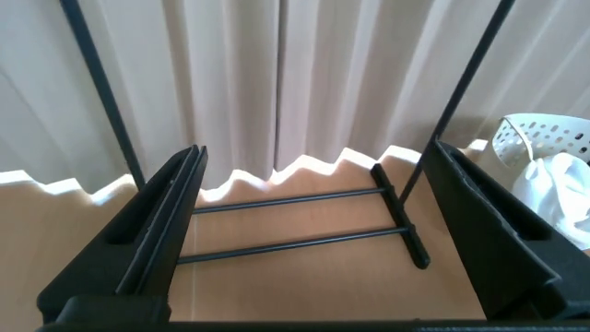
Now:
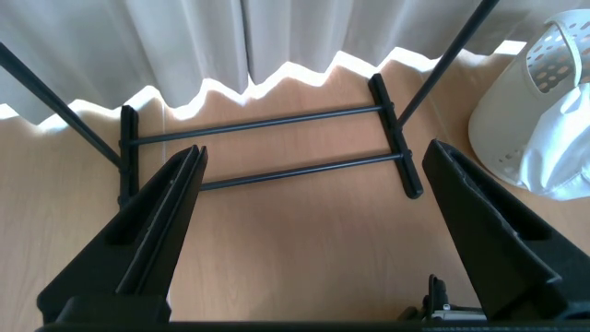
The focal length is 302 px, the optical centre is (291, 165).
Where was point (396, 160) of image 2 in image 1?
[402, 233]
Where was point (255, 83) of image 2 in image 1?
[277, 171]
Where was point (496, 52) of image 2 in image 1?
[469, 146]
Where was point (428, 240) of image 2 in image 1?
[441, 307]
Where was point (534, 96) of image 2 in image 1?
[503, 170]
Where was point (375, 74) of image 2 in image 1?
[376, 164]
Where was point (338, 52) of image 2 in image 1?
[345, 148]
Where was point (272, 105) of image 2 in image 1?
[289, 189]
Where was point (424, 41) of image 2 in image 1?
[412, 139]
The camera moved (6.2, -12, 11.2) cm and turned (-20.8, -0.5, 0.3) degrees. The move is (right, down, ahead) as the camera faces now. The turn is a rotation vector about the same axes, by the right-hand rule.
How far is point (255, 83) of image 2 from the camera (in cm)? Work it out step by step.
Same point in image 1: (277, 171)
Lens distortion: small
Corrected for the turn = (277, 171) rotated by (20.8, 0.5, -0.3) degrees = (279, 57)
Disparity in y = 57 - 83 = -26 px
Pixels from centre = 57 - 165 = -108 px
Depth = (focal length * move down - pixels from centre * move ahead) / disparity = (302 * (-12) - (-108) * 11.2) / (-26) = (-3624 - (-1209.6)) / (-26) = -2414.4 / (-26) = 92.9 cm
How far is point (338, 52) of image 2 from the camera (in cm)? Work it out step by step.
Same point in image 1: (345, 148)
Lens distortion: small
Corrected for the turn = (345, 148) rotated by (20.8, 0.5, -0.3) degrees = (353, 30)
Disparity in y = 30 - 52 = -22 px
Pixels from centre = 30 - 165 = -135 px
Depth = (focal length * move down - pixels from centre * move ahead) / disparity = (302 * (-12) - (-135) * 11.2) / (-22) = (-3624 - (-1512)) / (-22) = -2112 / (-22) = 96.0 cm
